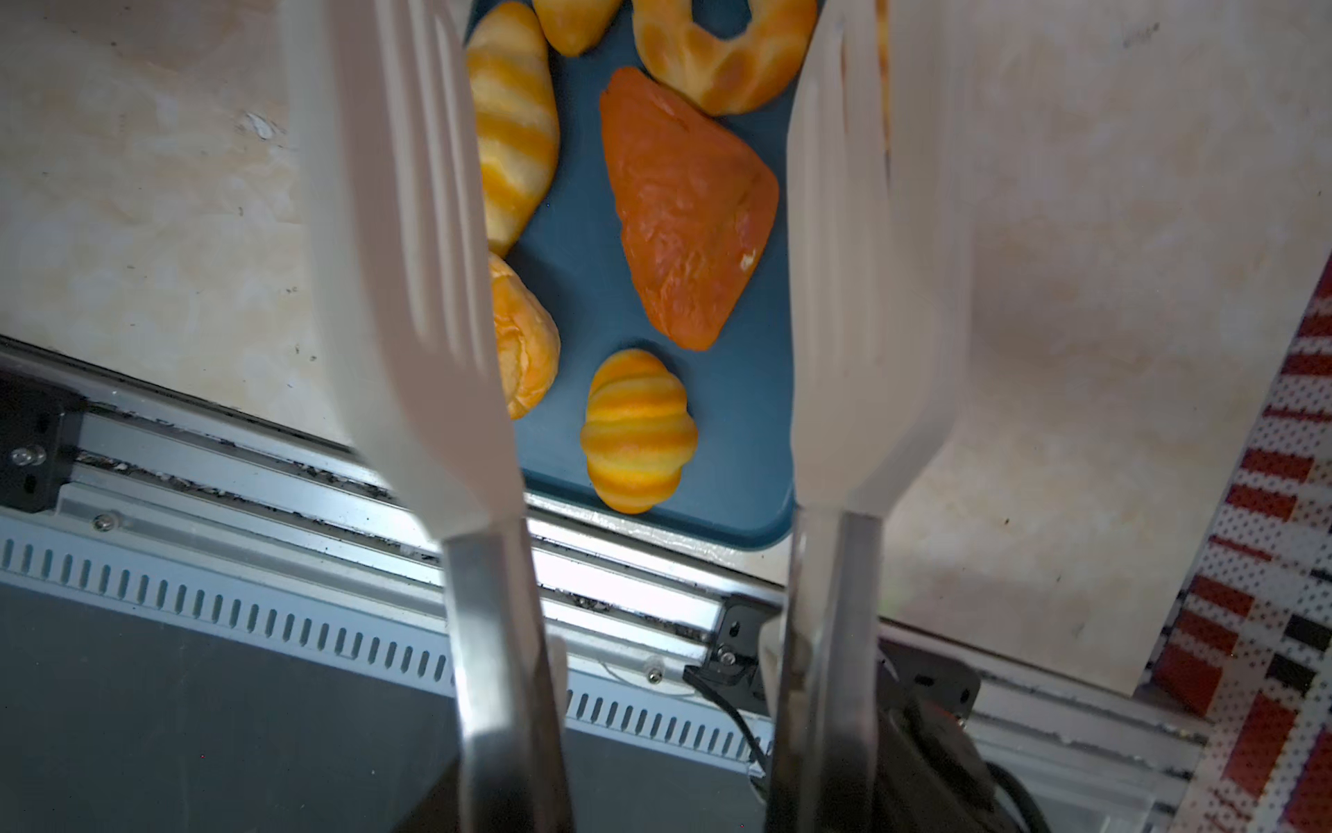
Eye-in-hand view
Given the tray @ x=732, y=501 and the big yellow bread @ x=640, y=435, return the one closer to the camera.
the big yellow bread

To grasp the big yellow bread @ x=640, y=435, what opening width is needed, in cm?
around 6 cm

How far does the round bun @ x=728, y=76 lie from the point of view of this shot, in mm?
around 255 mm

